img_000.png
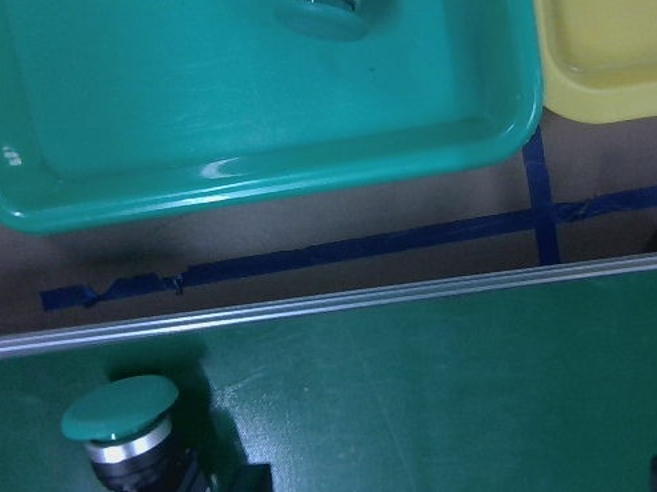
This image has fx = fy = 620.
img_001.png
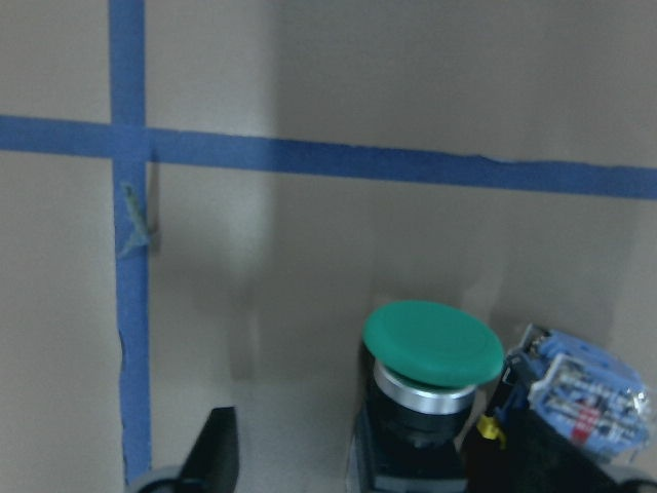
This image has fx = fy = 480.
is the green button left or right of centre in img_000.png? left
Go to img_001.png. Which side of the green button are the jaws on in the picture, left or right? left
